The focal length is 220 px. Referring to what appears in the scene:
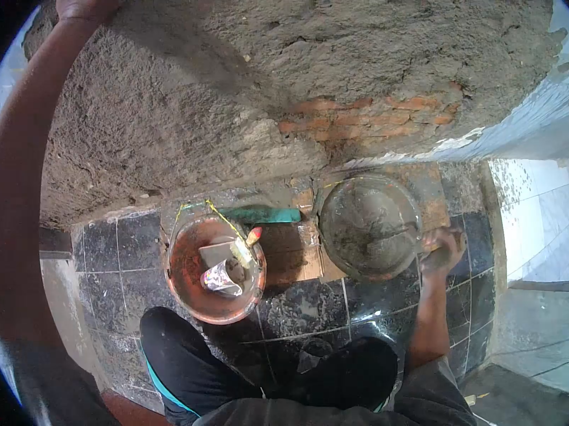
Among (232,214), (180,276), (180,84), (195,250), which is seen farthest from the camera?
(232,214)

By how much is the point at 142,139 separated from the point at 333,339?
2.631ft

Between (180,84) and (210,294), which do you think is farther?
(210,294)

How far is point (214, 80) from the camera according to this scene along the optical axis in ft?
0.879

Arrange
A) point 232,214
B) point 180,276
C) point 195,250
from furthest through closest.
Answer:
point 232,214, point 195,250, point 180,276

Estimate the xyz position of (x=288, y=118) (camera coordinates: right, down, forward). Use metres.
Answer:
(0.006, -0.199, 0.433)

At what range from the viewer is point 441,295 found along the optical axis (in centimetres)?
32.9

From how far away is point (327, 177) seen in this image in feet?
2.508

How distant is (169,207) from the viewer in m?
0.767

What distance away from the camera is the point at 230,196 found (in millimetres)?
761

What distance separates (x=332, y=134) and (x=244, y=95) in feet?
0.968

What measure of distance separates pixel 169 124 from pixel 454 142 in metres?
0.823

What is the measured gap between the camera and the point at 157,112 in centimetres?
30.2

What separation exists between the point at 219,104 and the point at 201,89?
0.054 metres

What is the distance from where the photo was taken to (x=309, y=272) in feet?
2.324

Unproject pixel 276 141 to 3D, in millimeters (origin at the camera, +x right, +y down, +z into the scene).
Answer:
(-20, -172, 507)

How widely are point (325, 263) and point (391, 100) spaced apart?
20.86 inches

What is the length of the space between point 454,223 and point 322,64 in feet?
2.792

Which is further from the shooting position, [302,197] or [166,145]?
[302,197]

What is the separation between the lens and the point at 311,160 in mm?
626

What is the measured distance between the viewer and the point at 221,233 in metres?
0.663

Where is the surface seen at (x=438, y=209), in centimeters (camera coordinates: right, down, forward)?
(61.9, -1.5, 73.1)

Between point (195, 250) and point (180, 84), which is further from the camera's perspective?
point (195, 250)
